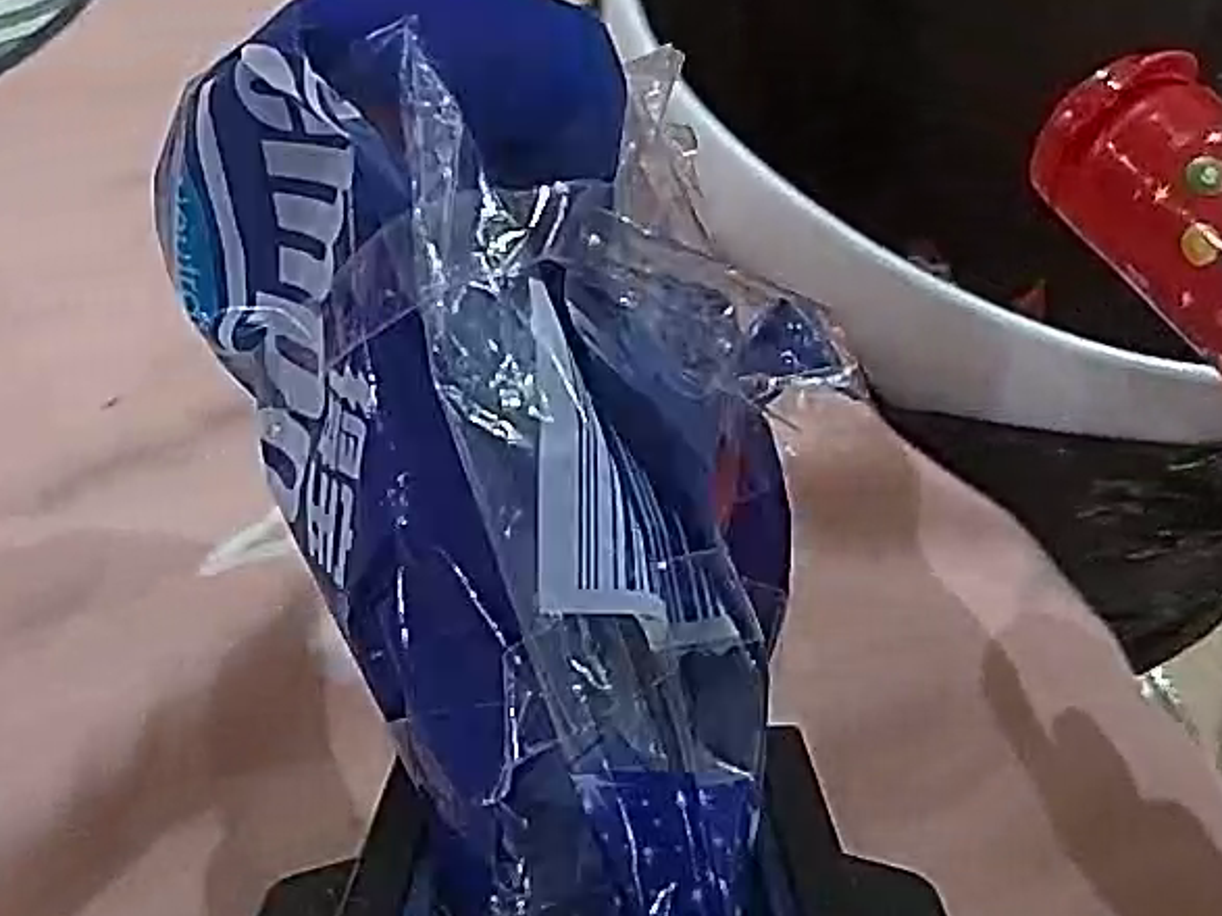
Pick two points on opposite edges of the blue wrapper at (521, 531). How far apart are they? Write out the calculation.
Actual size ~ 3.8 cm
Edges: (333, 611), (768, 427)
Size in pixels = sqrt((768 - 333)**2 + (611 - 427)**2) = 472 px
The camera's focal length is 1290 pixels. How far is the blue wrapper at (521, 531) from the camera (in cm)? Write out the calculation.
Distance = focal length * actual size / size in pixels = 1290 * 3.8 / 472 = 10.4 cm
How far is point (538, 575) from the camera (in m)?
0.094
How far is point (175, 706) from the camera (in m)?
0.170
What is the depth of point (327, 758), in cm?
17.0
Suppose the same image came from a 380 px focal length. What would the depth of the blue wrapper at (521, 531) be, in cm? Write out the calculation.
Distance = focal length * actual size / size in pixels = 380 * 3.8 / 472 = 3.1 cm
